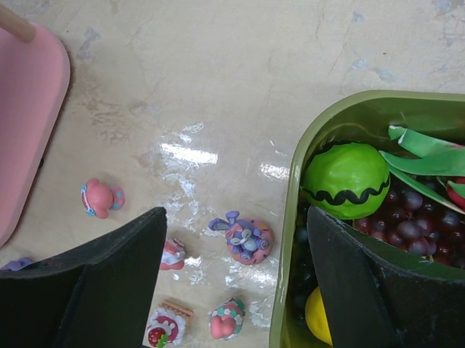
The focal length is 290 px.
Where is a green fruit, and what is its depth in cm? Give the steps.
Pixel: (346, 183)
Edge pixels: (312, 159), (384, 198)
Apparent size = √((384 - 312)² + (198 - 159)²) = 82 px
Actual size ≈ 7.4 cm
Depth = focal length × actual size / apparent size = 290 × 7.4 / 82 = 26.2 cm
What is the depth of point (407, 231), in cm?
27.6
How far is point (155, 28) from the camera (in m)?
0.451
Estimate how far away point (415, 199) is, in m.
0.282
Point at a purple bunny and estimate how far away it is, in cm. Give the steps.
Pixel: (243, 235)
Edge pixels: (228, 244), (251, 223)
Apparent size = √((251 - 228)² + (244 - 223)²) = 31 px
Actual size ≈ 3.9 cm
Depth = focal length × actual size / apparent size = 290 × 3.9 / 31 = 36.5 cm
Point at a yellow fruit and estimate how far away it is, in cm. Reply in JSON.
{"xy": [315, 315], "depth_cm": 27.2}
